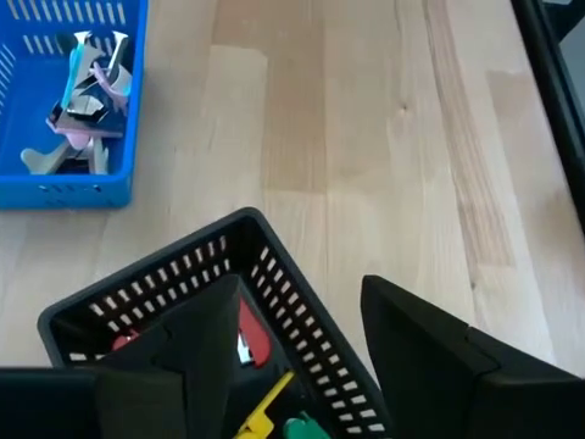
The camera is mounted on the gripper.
camera-nearest of the spot at <385, 173> and the spot at <306, 417> = the spot at <306, 417>
the spot at <475, 87> camera range = 350 millimetres
the spot at <109, 139> ↔ the spot at <265, 117> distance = 114 millimetres
the spot at <306, 417> to the spot at <72, 171> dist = 203 millimetres
the spot at <265, 117> depth (from camera) = 300 millimetres
measured depth of the spot at <109, 139> = 247 millimetres
farther of the spot at <371, 106> and the spot at <72, 171> = the spot at <371, 106>
